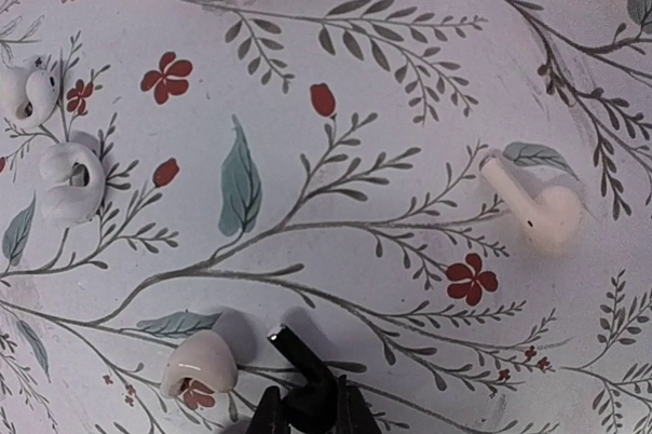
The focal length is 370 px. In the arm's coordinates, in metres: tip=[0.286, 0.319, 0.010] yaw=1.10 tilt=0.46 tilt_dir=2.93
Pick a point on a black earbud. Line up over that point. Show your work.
Black earbud: pixel (297, 354)
Where the gripper would land: (314, 395)
Gap right in the picture ≈ -0.004 m
Gap up in the picture ≈ 0.014 m
Picture right, in the arm's axes = (cos(yaw), sin(yaw)) = (cos(1.10), sin(1.10)) = (0.454, 0.891)
Picture up, in the arm's axes = (-sin(yaw), cos(yaw)) = (-0.891, 0.454)
Move = gap right × picture right + gap up × picture up = -0.004 × (0.454, 0.891) + 0.014 × (-0.891, 0.454) = (-0.014, 0.003) m
Goal = tip + move = (0.286, 0.319) + (-0.014, 0.003) = (0.272, 0.322) m
Distance to move = √((-0.014)² + 0.003²) = 0.014 m
Lined up to begin with (within 0.02 m)? 0.014 < 0.02, so yes
